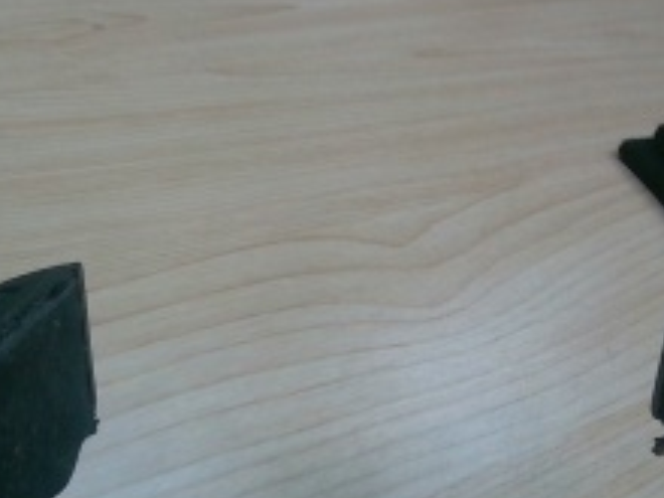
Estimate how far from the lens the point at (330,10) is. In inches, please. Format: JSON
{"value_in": 12.5}

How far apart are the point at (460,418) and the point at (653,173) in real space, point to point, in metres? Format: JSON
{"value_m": 0.139}

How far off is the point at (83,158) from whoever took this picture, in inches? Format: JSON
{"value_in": 8.2}

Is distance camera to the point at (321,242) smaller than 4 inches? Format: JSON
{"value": false}

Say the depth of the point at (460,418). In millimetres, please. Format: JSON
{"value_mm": 160}

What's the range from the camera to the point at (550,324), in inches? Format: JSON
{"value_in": 7.4}

